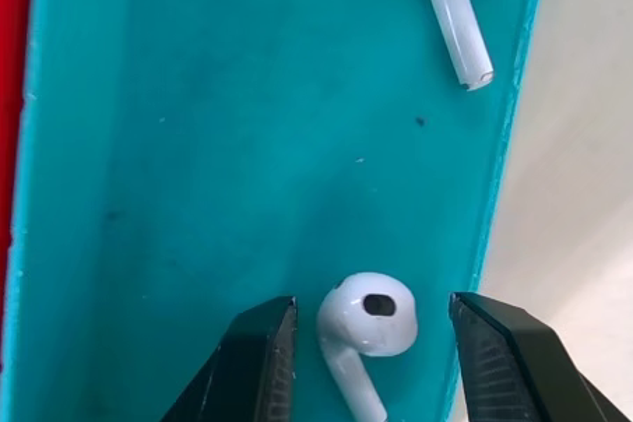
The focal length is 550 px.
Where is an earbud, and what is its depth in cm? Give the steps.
Position in the image: (365, 327)
Endpoints: (322, 352), (403, 352)
Size in the image = 403 - 322 = 81 px
Real size ≈ 1.7 cm
Distance from the camera = focal length · real size / size in the image = 550 · 1.7 / 81 = 11.5 cm
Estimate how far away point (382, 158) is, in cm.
11.6
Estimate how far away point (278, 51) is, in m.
0.111
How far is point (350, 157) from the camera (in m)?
0.116
